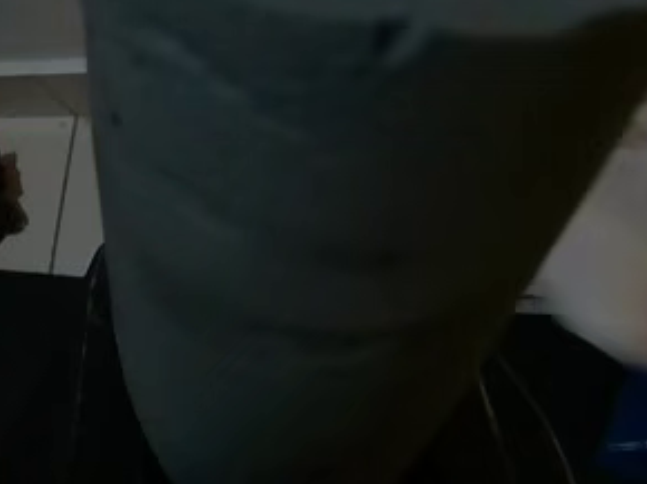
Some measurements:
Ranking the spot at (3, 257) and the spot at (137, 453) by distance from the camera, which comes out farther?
The spot at (3, 257)
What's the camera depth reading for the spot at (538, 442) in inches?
~2.8 inches
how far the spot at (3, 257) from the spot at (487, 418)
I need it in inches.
~27.4 inches
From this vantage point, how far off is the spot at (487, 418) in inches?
~2.8 inches
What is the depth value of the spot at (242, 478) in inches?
~2.5 inches
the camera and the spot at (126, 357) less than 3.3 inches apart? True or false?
True
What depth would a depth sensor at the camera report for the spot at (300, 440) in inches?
~2.3 inches
